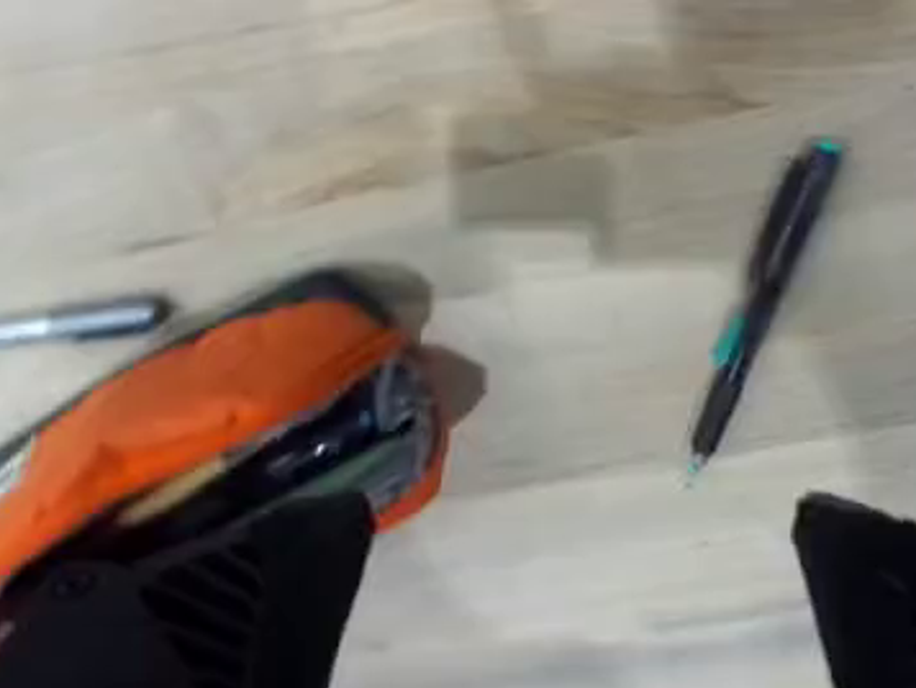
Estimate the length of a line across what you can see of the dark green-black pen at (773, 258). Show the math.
True size ≈ 13.0 cm
Edge pixels: (691, 446), (827, 136)
Size in pixels = √((827 − 691)² + (446 − 136)²) = 339 px
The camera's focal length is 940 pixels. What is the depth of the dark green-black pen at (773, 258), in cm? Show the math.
Depth = focal length × true size ÷ size in pixels = 940 × 13.0 ÷ 339 = 36.0 cm
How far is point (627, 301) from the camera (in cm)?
36.3
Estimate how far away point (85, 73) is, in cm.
33.1
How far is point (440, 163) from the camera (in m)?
0.340
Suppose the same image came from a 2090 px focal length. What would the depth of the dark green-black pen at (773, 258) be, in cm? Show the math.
Depth = focal length × true size ÷ size in pixels = 2090 × 13.0 ÷ 339 = 80.1 cm
